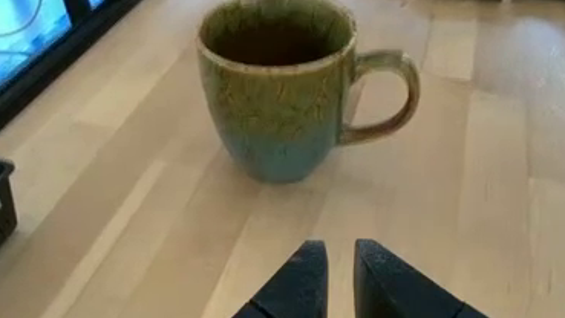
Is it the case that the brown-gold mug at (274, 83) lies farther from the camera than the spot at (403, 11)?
no
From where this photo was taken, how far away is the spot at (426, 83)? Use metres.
About 0.460 metres.
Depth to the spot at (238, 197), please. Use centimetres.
Depth: 36.2 centimetres.
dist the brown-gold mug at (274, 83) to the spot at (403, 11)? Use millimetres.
333 millimetres or so.
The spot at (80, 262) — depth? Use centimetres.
The spot at (80, 262) sits about 32.4 centimetres away.
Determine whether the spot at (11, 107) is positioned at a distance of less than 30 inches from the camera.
yes
